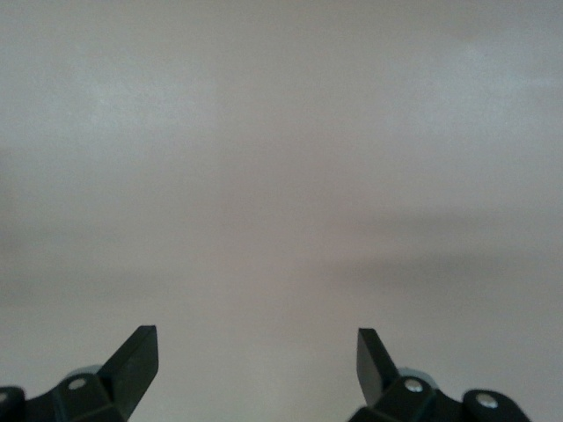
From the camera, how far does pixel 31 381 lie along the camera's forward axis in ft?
1.879

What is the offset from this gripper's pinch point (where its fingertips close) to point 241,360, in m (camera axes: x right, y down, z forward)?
(-0.060, 0.188, 0.405)

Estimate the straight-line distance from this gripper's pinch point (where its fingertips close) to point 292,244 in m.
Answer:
0.371

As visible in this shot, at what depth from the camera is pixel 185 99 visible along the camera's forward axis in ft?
1.617

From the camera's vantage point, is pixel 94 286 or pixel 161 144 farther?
pixel 94 286

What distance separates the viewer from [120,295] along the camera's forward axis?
1.794ft

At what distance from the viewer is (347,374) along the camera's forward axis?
0.575 metres

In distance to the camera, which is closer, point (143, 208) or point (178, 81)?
point (178, 81)

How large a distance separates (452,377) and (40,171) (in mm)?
744

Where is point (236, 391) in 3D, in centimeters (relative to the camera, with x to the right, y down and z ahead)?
(-8.1, 30.8, 58.0)

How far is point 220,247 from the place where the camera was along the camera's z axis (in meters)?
0.534

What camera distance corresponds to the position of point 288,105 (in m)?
0.495

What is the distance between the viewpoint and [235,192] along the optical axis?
20.41 inches

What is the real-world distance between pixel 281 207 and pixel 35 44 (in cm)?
42.1

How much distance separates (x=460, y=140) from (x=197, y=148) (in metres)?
0.393

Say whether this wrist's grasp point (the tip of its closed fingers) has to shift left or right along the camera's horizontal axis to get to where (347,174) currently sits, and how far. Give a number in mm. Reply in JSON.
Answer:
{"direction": "right", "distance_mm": 108}

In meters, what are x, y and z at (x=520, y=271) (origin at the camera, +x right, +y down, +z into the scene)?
(0.382, 0.095, 0.544)

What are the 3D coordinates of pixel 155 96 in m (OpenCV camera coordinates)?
(-0.186, -0.169, 0.492)

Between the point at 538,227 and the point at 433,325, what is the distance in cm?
22.7

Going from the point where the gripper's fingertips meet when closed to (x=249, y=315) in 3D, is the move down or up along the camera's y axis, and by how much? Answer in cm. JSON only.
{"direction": "down", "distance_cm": 10.8}

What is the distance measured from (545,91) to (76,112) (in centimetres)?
68.9

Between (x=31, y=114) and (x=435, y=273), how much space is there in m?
0.661

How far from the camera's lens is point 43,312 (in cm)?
55.1

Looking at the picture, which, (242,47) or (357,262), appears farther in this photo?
(357,262)

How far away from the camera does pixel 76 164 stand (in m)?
0.509
